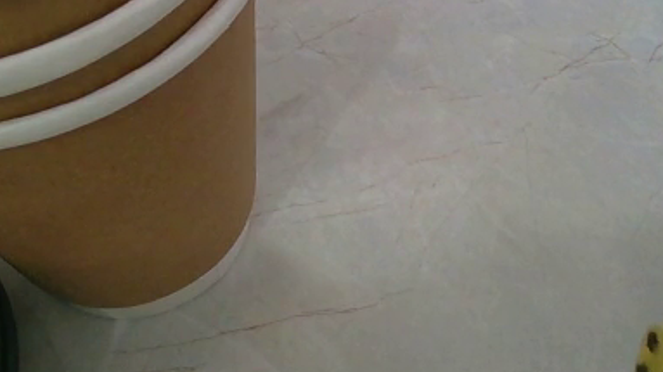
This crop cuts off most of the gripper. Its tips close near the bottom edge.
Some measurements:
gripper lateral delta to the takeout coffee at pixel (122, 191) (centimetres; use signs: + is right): -3
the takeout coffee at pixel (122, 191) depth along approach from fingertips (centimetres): 3
